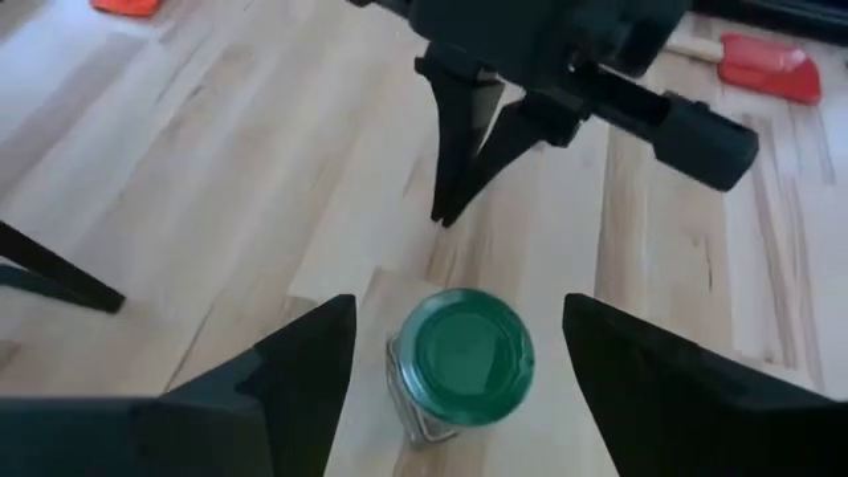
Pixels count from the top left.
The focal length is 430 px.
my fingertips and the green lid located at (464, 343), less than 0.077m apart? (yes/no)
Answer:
Yes
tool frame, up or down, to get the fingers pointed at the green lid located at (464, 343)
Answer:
Down
